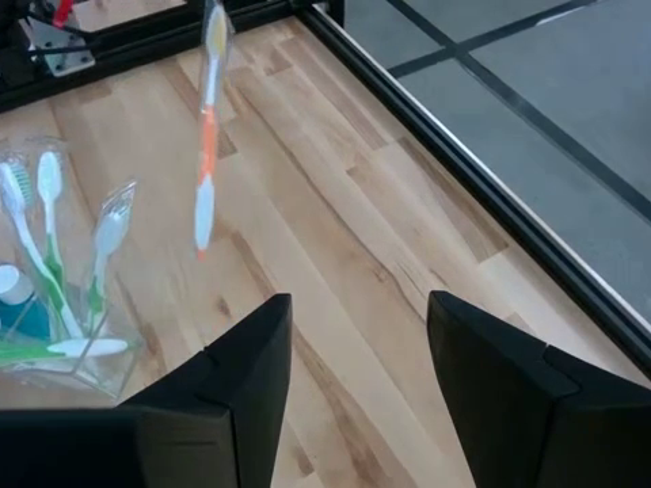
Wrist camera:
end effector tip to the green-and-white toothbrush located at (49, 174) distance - 26 cm
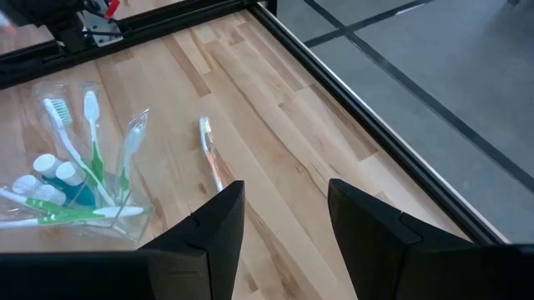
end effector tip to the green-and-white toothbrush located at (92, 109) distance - 26 cm
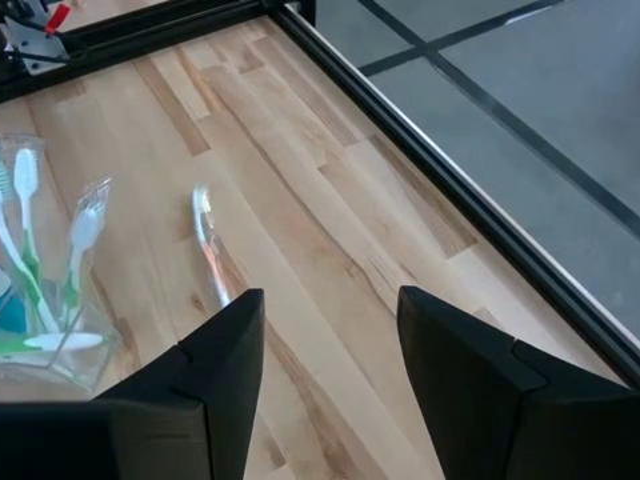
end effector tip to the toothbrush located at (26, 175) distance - 26 cm
